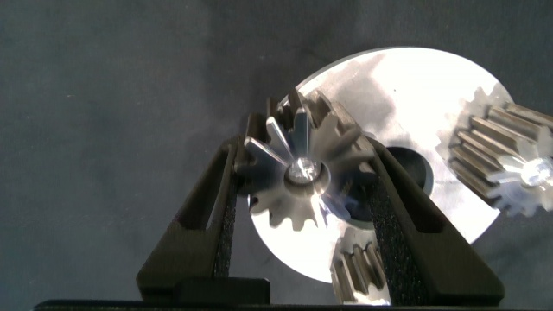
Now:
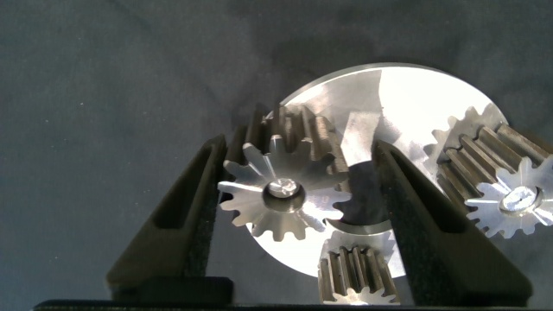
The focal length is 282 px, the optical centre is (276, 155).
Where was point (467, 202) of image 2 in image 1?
[489, 178]
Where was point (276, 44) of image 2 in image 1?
[281, 26]
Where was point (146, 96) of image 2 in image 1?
[142, 85]
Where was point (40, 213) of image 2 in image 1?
[14, 228]
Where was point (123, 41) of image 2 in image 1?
[119, 24]
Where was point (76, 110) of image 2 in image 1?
[62, 103]
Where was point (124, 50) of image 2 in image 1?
[119, 34]
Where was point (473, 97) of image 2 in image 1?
[480, 76]
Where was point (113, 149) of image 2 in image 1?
[103, 148]
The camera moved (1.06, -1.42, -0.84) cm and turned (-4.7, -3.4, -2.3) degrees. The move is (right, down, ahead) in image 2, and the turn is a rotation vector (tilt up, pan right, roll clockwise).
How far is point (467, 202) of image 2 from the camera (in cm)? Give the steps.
Match in image 1: (489, 178)
Lens distortion: small
Corrected for the turn = (489, 178) rotated by (4.7, 3.4, 2.3) degrees = (515, 165)
Disparity in x = 515 − 467 = 48 px
Pixels from centre = 515 − 276 = 239 px
Depth = (focal length × move right − pixels from centre × move ahead) / disparity = (282 × 1.06 − 239 × (-0.84)) / 48 = (298.92 − (-200.76)) / 48 = 499.68 / 48 = 10.4 cm
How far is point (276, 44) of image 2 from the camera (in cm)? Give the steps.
Match in image 1: (281, 26)
Lens distortion: small
Corrected for the turn = (281, 26) rotated by (4.7, 3.4, 2.3) degrees = (304, -3)
Disparity in y = -3 − 44 = -47 px
Pixels from centre = -3 − 155 = -158 px
Depth = (focal length × move down − pixels from centre × move ahead) / disparity = (282 × (-1.42) − (-158) × (-0.84)) / (-47) = (-400.44 − 132.72) / (-47) = -533.16 / (-47) = 11.3 cm
